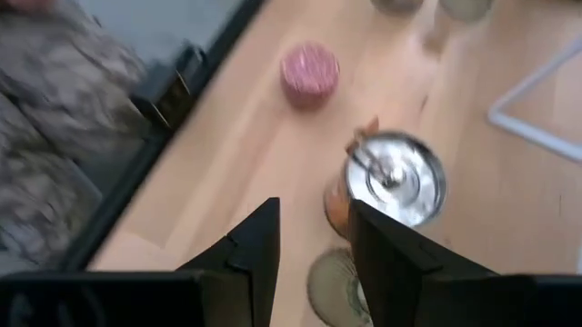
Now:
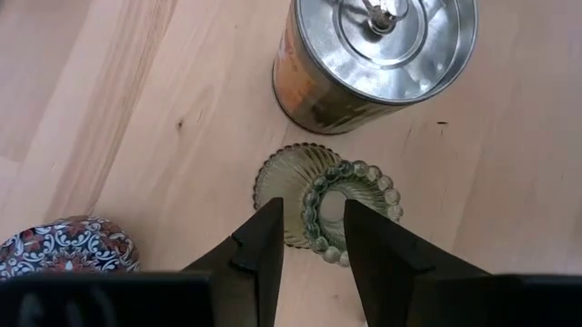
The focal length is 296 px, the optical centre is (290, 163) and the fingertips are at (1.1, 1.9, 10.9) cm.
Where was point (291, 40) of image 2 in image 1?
[341, 188]
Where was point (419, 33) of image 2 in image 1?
[415, 188]
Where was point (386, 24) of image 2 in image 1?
[395, 182]
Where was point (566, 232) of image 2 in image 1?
out of view
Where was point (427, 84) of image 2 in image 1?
[422, 217]
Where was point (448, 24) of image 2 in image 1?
[433, 183]
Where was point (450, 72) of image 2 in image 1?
[435, 211]
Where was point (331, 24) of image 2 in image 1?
[364, 181]
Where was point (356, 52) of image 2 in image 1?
[379, 197]
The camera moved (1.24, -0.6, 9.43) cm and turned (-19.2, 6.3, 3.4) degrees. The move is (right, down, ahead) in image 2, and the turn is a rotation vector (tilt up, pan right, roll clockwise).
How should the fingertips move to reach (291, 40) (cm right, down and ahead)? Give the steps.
Same point in image 1: (341, 188)
Lens distortion: small
Corrected for the turn = (341, 188) rotated by (19.2, -6.3, -3.4) degrees = (307, 85)
Disparity in y = 85 - 40 = 45 px
Pixels from centre = 85 - 163 = -78 px
Depth = (focal length * move down - pixels from centre * move ahead) / disparity = (296 * (-0.6) - (-78) * 9.43) / 45 = (-177.6 - (-735.54)) / 45 = 557.94 / 45 = 12.4 cm
Right of the camera = (x - centre x) * depth / focal length = (291 - 290) * 12.4 / 296 = 0.0 cm
Down from the camera = (y - centre y) * depth / focal length = (40 - 163) * 12.4 / 296 = -5.2 cm
From the fingertips = (right, down, depth) - fingertips = (0.0, -5.2, 12.4) - (1.1, 1.9, 10.9) = (-1.1, -7.1, 1.5) cm
Between the fingers? no
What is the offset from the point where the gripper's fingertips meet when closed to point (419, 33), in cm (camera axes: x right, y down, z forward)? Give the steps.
Same point in image 1: (415, 188)
Lens distortion: small
Corrected for the turn = (415, 188) rotated by (19.2, -6.3, -3.4) degrees = (380, 82)
Disparity in y = 82 - 33 = 49 px
Pixels from centre = 82 - 163 = -81 px
Depth = (focal length * move down - pixels from centre * move ahead) / disparity = (296 * (-0.6) - (-81) * 9.43) / 49 = (-177.6 - (-763.83)) / 49 = 586.23 / 49 = 12.0 cm
Right of the camera = (x - centre x) * depth / focal length = (419 - 290) * 12.0 / 296 = 5.2 cm
Down from the camera = (y - centre y) * depth / focal length = (33 - 163) * 12.0 / 296 = -5.3 cm
From the fingertips = (right, down, depth) - fingertips = (5.2, -5.3, 12.0) - (1.1, 1.9, 10.9) = (4.1, -7.2, 1.1) cm
Between the fingers? no
